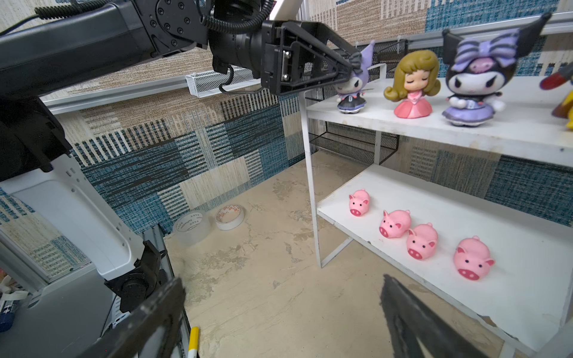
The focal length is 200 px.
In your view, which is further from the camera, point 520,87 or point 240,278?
point 240,278

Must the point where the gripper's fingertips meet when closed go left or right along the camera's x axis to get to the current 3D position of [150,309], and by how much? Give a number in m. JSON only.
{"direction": "left", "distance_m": 0.047}

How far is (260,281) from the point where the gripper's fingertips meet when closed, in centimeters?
40.5

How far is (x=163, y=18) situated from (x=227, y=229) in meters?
0.502

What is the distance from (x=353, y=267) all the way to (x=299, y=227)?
0.578 ft

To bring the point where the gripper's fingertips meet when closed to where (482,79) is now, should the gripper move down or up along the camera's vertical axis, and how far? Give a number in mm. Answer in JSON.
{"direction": "up", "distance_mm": 113}

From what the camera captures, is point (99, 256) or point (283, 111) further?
point (283, 111)

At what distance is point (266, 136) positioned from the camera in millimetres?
849

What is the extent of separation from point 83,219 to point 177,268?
0.946 feet

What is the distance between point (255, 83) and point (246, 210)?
1.319 feet

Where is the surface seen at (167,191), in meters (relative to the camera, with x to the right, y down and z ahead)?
(-0.394, 0.047, 0.686)

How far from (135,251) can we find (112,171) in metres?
0.357

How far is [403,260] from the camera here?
264 mm

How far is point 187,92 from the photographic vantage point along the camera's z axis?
0.633 meters

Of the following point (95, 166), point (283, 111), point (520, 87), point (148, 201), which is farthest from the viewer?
point (283, 111)

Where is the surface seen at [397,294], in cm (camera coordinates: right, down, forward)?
(4.7, 4.5, 8.2)

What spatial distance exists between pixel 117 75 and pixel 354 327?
0.761 metres

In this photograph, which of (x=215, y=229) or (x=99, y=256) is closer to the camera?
(x=99, y=256)

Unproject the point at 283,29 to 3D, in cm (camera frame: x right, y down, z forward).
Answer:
(0.0, -13.7, 20.1)

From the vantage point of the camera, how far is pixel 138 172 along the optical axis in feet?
2.032

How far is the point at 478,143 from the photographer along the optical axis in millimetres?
151

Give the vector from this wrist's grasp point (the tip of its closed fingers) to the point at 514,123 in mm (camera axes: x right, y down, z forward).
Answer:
(178, -89, 60)

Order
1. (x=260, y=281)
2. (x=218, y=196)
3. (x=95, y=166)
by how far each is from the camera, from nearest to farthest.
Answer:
(x=260, y=281)
(x=95, y=166)
(x=218, y=196)

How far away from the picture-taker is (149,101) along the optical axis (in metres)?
0.584

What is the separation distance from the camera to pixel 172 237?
631mm

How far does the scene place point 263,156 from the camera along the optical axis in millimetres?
869

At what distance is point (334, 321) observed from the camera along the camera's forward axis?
367mm
